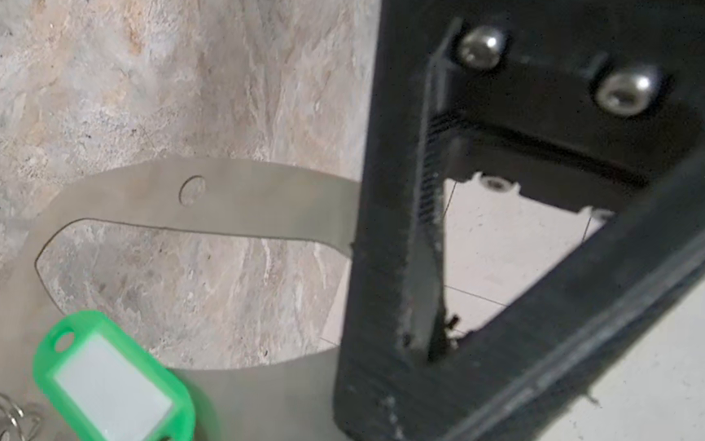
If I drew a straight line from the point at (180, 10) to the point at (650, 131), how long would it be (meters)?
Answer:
0.274 m.
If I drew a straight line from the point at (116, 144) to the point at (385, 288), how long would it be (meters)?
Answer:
0.239 m.
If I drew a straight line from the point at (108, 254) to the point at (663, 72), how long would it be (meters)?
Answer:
0.279 m.
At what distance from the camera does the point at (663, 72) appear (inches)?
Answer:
3.8 in.
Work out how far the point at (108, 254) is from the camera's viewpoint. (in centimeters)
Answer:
30.1 cm.
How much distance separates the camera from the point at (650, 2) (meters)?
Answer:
0.098 m.
